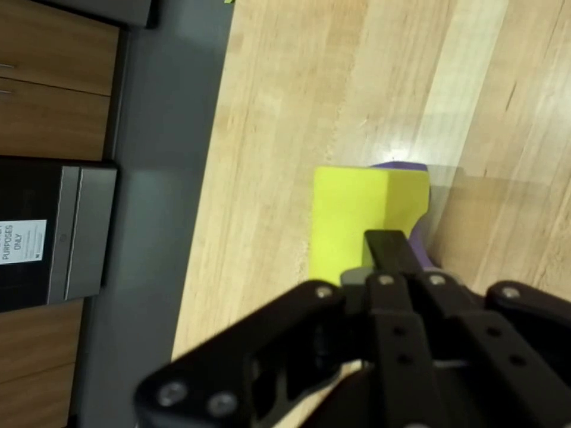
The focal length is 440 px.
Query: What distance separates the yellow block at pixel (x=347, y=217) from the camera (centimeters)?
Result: The depth is 17.6 cm.
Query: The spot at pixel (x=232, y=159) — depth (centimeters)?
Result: Maybe 34.9 cm.
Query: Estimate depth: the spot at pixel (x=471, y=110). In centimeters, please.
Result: I'd estimate 21.9 cm.
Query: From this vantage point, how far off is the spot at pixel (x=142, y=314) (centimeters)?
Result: Close to 249.3 cm.
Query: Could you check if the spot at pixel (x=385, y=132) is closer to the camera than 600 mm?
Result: Yes
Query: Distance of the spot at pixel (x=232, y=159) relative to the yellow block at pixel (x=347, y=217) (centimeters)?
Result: Just about 19.1 cm.
